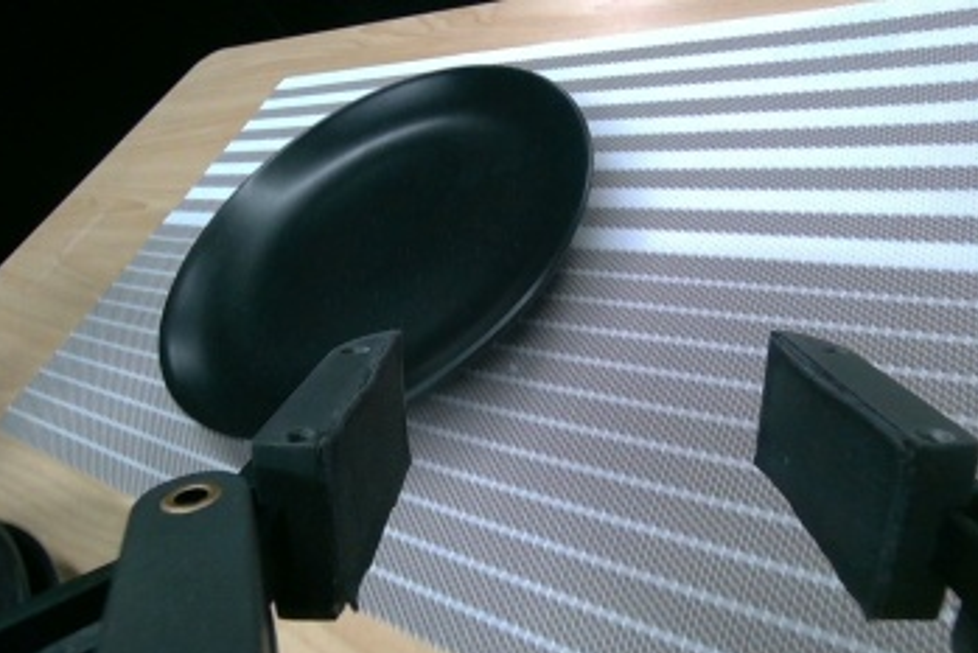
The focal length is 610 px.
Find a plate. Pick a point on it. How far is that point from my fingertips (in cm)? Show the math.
Where the fingertips would meet: at (582, 371), depth: about 11.2 cm
Plate: at (396, 228), depth: about 29.2 cm
Forward = object depth - fingertip depth = 29.2 - 11.2 = 18.0 cm
Right of the fingertips: about -7.5 cm
Down from the fingertips: about -5.8 cm
Total distance = sqrt(forward^2 + right^2 + down^2) = sqrt(18.0^2 + (-7.5)^2 + (-5.8)^2) = 20.3 cm
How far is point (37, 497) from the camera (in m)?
0.29
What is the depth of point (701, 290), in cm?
21.5
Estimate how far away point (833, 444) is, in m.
0.08
